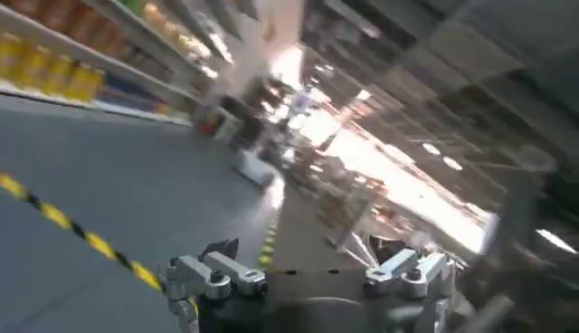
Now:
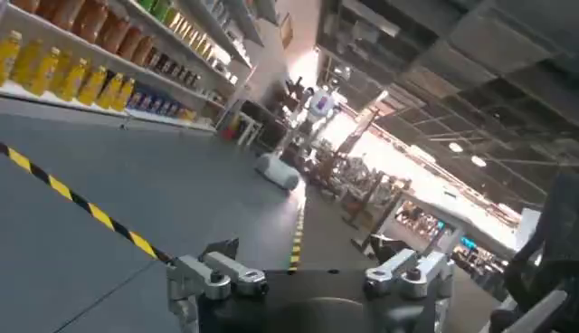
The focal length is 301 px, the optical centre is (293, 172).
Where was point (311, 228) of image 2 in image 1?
[286, 227]
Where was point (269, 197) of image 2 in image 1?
[244, 195]
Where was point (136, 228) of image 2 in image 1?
[97, 227]
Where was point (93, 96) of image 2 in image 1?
[58, 87]
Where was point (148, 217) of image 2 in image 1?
[112, 217]
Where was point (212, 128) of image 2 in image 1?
[188, 123]
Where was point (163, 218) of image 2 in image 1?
[128, 218]
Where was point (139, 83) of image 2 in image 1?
[111, 76]
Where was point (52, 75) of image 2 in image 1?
[10, 63]
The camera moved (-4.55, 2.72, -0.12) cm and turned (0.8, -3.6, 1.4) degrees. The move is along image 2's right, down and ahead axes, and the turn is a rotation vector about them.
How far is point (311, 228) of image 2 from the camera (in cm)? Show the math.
Same point in image 1: (286, 227)
Lens distortion: small
With the camera's turn undone = (286, 227) rotated by (-0.8, 3.6, -1.4) degrees = (306, 231)
Shift in x = 306 − 311 = -5 px, too small to triangulate
Depth by eye ≈ 286.0 cm
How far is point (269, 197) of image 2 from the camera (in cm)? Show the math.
Same point in image 1: (244, 195)
Lens distortion: small
With the camera's turn undone = (244, 195) rotated by (-0.8, 3.6, -1.4) degrees = (264, 200)
Shift in x = 264 − 269 = -5 px, too small to triangulate
Depth by eye ≈ 300.0 cm
